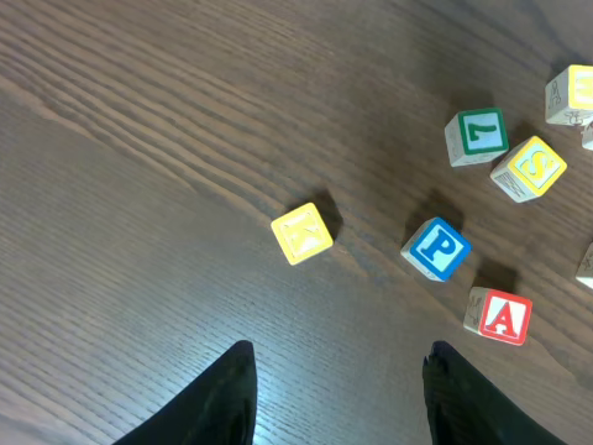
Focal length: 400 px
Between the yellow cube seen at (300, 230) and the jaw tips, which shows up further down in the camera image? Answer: the jaw tips
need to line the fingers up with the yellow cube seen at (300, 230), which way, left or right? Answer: left
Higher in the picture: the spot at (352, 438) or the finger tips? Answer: the finger tips
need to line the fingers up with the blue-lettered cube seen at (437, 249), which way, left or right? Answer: right
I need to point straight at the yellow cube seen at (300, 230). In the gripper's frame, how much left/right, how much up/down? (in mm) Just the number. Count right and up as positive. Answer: (-22, -42)
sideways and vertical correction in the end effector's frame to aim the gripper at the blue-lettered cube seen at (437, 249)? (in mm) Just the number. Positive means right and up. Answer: (63, -53)
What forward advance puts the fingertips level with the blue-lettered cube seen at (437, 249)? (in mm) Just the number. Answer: 148
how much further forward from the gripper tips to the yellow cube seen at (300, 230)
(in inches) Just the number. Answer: 6.0
